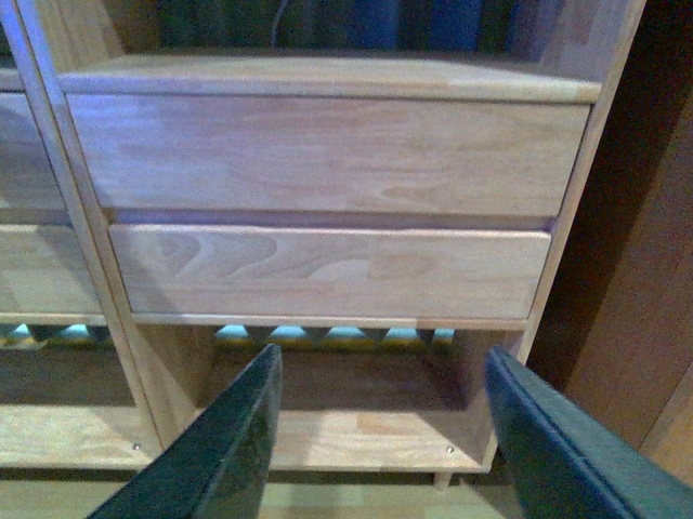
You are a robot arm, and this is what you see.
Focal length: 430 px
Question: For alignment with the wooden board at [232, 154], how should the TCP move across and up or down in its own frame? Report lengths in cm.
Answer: It's 13 cm left and 6 cm down.

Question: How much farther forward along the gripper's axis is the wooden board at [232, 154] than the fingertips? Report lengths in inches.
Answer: Approximately 15 in.

